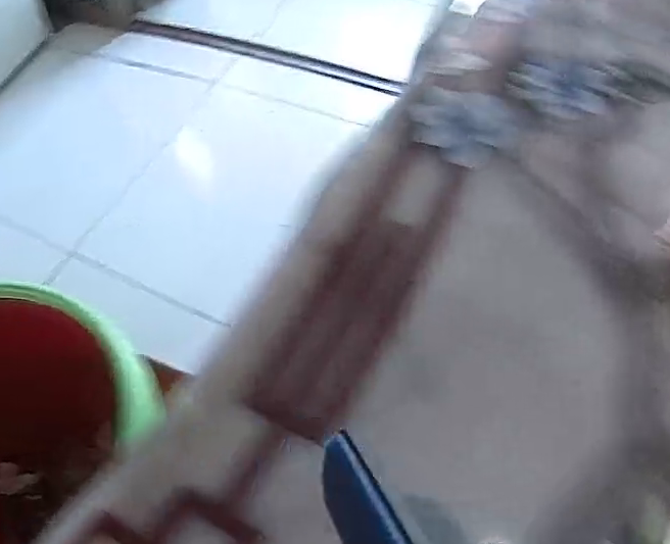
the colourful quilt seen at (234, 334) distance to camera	not in the image
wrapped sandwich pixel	no wrapped sandwich visible
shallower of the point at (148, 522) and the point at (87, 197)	the point at (148, 522)
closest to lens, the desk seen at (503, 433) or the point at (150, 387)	the desk seen at (503, 433)
